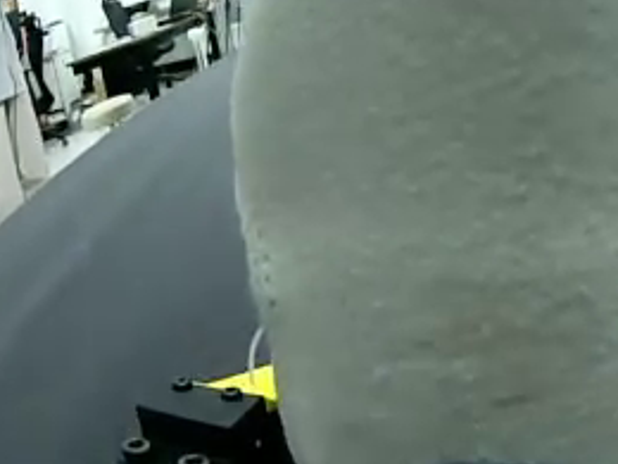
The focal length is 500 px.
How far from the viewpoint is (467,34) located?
51 millimetres

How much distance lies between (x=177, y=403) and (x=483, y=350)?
59mm

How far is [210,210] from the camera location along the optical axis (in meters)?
0.275

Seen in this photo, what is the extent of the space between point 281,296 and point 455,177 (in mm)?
29

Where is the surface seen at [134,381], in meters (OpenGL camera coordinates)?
(-0.068, -0.054, -0.172)

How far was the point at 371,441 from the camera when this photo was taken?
63 millimetres

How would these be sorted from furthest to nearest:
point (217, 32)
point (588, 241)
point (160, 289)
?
point (217, 32)
point (160, 289)
point (588, 241)

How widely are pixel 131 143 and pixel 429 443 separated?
1.402ft

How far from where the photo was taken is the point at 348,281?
0.061 metres

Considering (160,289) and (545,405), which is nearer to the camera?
(545,405)

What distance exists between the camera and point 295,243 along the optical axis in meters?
0.065

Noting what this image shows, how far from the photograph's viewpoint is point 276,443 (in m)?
0.094

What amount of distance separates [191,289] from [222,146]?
175 mm

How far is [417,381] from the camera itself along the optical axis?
0.058 meters

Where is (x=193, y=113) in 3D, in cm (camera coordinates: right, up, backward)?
(-11.9, 10.9, -47.6)

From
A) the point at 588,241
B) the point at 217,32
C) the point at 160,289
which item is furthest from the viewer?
the point at 217,32

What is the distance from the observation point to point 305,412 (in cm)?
7.0

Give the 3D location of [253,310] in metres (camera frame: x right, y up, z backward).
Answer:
(-0.023, -0.030, -0.191)

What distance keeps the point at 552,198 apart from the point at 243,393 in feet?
0.226

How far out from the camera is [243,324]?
0.186 metres

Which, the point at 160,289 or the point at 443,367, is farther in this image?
the point at 160,289

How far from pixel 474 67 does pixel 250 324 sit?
14.9 centimetres
